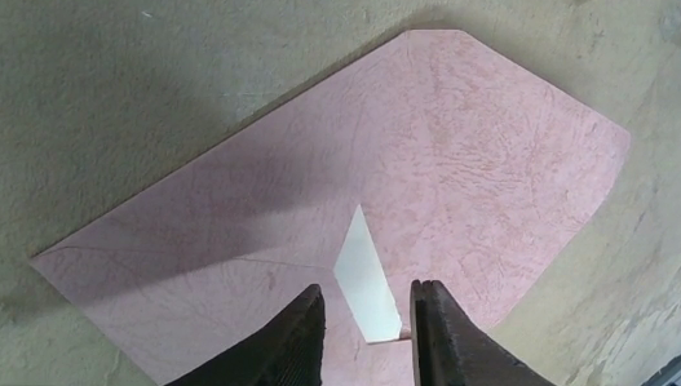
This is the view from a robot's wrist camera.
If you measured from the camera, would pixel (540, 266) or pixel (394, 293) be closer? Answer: pixel (394, 293)
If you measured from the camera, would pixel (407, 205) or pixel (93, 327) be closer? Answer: pixel (93, 327)
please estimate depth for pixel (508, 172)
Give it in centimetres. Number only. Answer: 21.6
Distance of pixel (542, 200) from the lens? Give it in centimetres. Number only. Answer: 23.7
